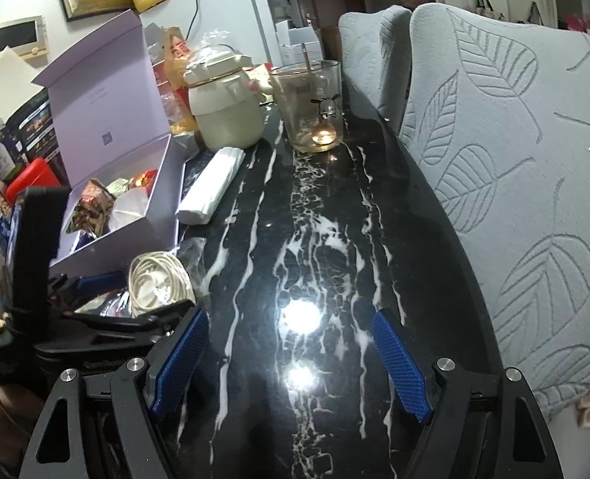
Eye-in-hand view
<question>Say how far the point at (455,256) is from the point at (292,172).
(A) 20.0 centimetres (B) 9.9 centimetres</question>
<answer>A</answer>
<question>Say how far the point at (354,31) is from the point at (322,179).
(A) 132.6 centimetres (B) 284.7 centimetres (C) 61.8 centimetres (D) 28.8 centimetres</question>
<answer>C</answer>
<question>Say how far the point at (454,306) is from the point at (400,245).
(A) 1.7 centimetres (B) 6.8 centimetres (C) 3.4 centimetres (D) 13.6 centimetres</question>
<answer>B</answer>
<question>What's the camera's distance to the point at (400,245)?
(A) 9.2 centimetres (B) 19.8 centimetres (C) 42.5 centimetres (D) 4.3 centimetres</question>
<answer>B</answer>
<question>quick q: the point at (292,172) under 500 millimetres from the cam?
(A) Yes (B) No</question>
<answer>A</answer>
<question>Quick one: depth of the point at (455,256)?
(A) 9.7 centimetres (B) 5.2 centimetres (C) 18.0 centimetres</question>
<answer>C</answer>
